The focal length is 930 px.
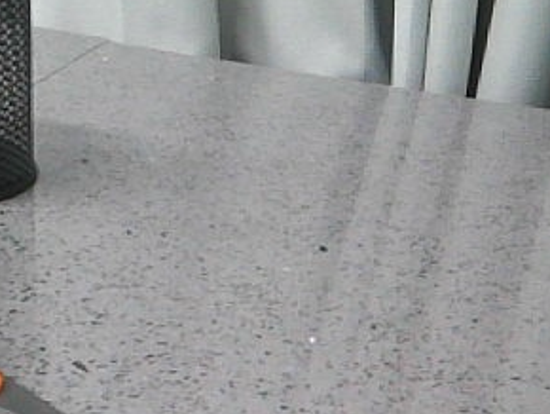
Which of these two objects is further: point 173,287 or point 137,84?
point 137,84

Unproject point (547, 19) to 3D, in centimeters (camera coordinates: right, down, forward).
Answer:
(16.9, -11.6, 58.5)

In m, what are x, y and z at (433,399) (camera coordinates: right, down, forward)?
(0.048, 0.058, 0.276)

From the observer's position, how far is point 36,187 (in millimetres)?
396

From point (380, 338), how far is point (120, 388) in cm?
8.9

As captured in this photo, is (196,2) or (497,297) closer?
(497,297)

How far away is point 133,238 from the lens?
0.359m

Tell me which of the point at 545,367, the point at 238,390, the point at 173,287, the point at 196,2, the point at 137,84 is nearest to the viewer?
the point at 238,390

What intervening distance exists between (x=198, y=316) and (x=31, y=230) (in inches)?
3.43

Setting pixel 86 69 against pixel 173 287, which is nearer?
pixel 173 287

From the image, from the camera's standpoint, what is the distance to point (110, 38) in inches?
24.86

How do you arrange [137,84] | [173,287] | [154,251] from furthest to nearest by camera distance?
[137,84] > [154,251] > [173,287]

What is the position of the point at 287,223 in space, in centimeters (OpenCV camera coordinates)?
(0.5, 0.7, 38.6)

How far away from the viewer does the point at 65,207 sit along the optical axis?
14.91 inches

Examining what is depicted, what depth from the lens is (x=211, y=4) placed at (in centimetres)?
62.9

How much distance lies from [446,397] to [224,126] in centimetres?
25.3

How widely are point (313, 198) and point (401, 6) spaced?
22.7cm

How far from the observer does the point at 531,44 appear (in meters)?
0.591

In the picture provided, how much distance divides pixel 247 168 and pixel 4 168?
115 millimetres

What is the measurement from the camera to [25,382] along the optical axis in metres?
0.266

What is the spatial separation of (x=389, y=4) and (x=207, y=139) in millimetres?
202

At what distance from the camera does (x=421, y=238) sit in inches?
15.17

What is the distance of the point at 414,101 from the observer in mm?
572
